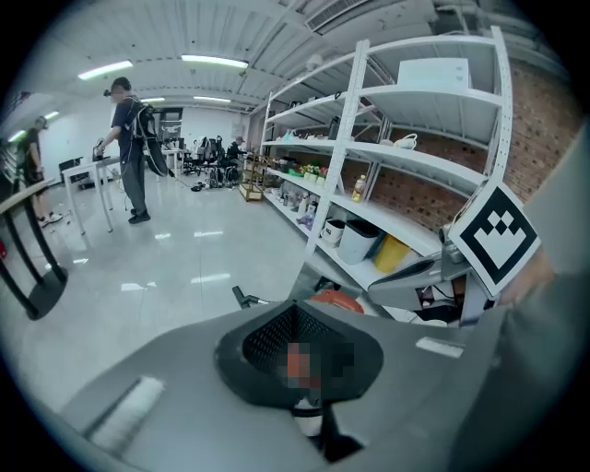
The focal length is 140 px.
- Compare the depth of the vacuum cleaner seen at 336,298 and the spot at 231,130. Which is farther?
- the spot at 231,130
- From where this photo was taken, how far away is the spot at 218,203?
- about 2.01 metres
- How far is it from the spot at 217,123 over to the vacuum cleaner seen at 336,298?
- about 6.84 metres
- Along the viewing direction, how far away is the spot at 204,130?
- about 4.18 metres
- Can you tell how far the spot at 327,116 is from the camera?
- about 1.41 metres
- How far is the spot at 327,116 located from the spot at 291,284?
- about 1.93 metres
